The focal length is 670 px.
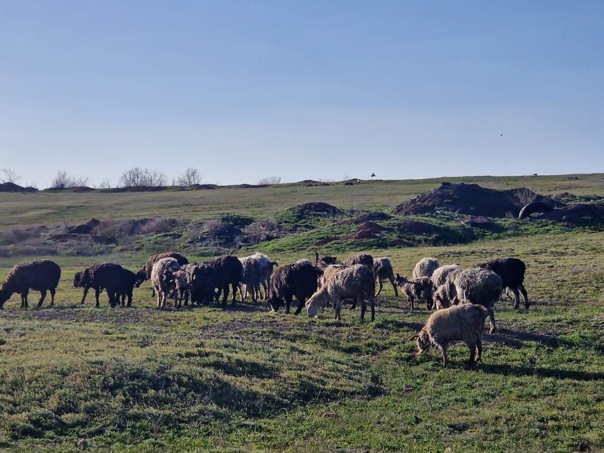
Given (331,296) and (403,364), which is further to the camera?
(331,296)

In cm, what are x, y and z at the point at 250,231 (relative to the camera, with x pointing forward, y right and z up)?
(6093, -470, -51)

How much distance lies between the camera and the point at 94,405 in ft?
41.4

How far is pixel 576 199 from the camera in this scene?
6819cm

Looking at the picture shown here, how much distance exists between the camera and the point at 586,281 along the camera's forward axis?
28.7 m

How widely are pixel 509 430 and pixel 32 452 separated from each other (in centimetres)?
800

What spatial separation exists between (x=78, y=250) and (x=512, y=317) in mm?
45097

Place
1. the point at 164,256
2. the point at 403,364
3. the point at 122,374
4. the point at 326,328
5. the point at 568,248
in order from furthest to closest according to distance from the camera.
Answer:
the point at 568,248, the point at 164,256, the point at 326,328, the point at 403,364, the point at 122,374

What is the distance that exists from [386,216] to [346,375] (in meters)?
44.0

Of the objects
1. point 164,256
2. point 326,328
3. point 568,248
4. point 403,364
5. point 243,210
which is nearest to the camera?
point 403,364

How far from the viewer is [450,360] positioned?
55.7 ft

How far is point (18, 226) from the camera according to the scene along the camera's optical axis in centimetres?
7036

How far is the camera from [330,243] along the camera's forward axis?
5038 centimetres

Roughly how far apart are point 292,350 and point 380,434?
6.75 meters

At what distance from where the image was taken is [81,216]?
77.9m

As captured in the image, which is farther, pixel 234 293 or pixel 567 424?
pixel 234 293

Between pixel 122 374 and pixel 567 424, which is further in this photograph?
pixel 122 374

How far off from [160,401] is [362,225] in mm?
42691

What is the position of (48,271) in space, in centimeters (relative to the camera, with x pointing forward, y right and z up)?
(3139, -1178, -212)

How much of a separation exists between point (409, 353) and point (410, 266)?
20286 mm

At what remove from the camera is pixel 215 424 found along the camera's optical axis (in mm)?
12288

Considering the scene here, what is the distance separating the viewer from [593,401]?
43.1 ft

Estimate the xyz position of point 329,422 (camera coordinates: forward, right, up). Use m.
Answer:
(12.58, 0.53, -3.71)
